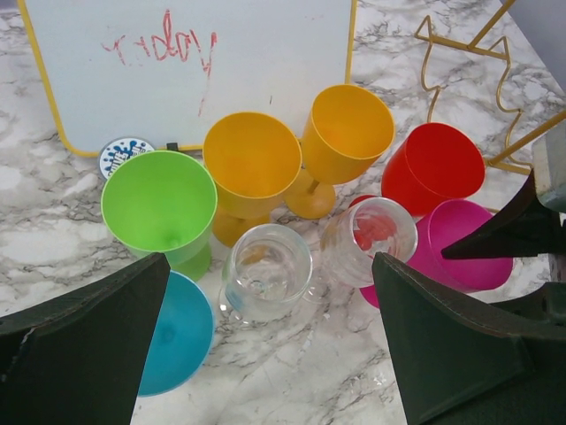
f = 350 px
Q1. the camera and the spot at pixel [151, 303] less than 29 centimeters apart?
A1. yes

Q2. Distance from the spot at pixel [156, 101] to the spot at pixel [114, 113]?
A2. 4.9 centimeters

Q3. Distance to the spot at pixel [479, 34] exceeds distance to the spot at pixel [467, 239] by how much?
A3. 29.1 centimeters

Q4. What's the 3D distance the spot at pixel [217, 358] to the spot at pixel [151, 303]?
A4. 27.7 centimeters

